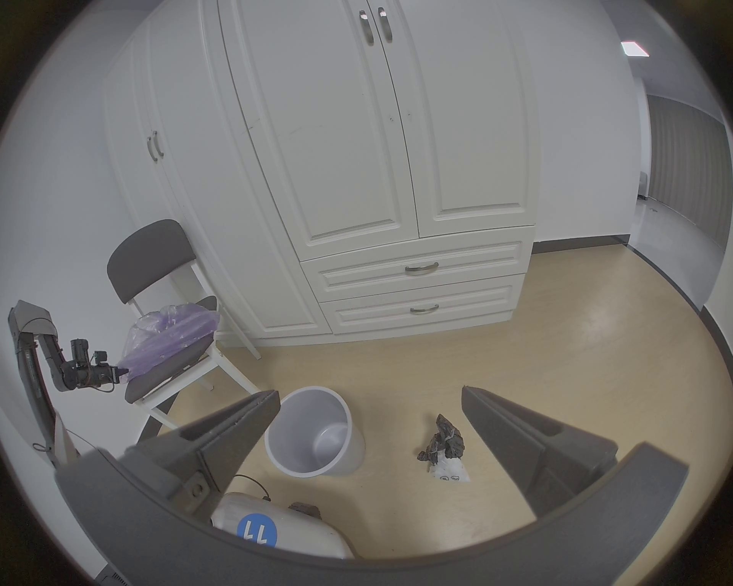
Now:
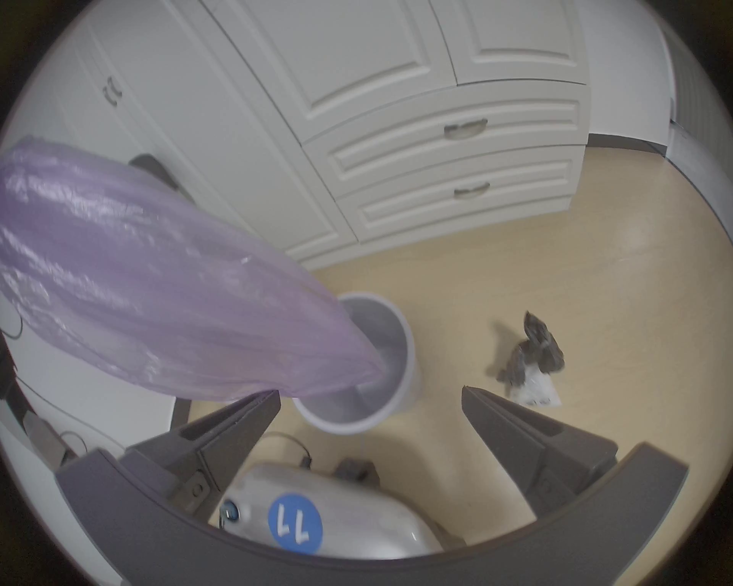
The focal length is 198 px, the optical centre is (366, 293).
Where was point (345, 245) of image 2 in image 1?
[322, 333]
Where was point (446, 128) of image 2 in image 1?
[406, 268]
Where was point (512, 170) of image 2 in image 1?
[458, 296]
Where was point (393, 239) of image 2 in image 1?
[361, 335]
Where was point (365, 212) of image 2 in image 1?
[341, 314]
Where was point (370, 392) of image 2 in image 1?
[324, 456]
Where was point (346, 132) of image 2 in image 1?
[334, 261]
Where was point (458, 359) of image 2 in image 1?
[394, 440]
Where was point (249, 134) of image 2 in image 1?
[264, 242]
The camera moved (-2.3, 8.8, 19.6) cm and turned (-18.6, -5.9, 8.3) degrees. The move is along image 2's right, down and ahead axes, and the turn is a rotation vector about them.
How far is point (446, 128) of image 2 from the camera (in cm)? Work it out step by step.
Same point in image 1: (406, 268)
Lens distortion: too large to triangulate
Depth by eye ≈ 36.7 cm
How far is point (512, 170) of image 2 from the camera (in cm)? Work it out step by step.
Same point in image 1: (458, 296)
Lens distortion: too large to triangulate
Depth by eye ≈ 42.5 cm
